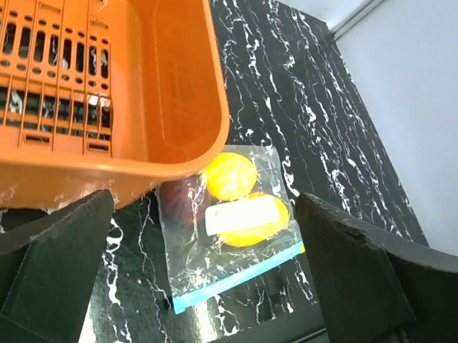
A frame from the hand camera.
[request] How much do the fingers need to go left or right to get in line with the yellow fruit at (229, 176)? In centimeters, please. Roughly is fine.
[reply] Right by 3 centimeters
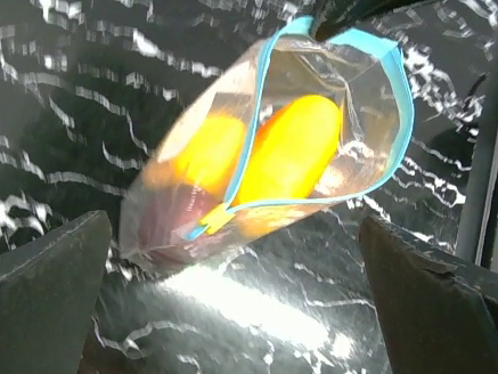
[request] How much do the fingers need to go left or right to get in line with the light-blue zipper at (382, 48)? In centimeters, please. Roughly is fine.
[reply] Right by 9 centimeters
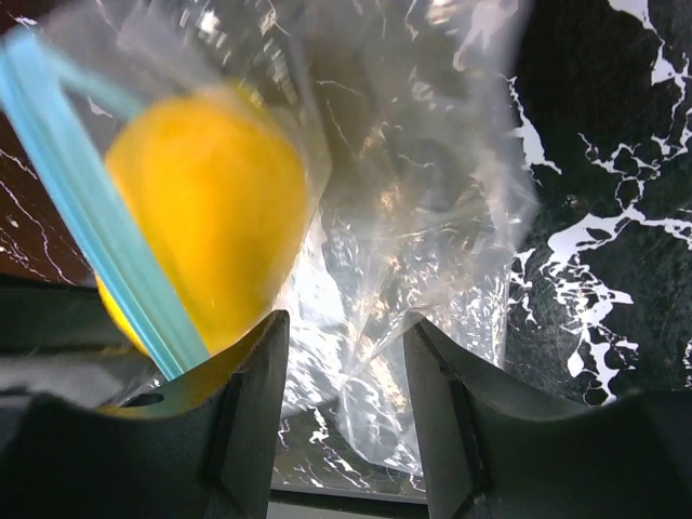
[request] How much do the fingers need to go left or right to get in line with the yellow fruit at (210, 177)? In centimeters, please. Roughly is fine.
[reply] Left by 4 centimeters
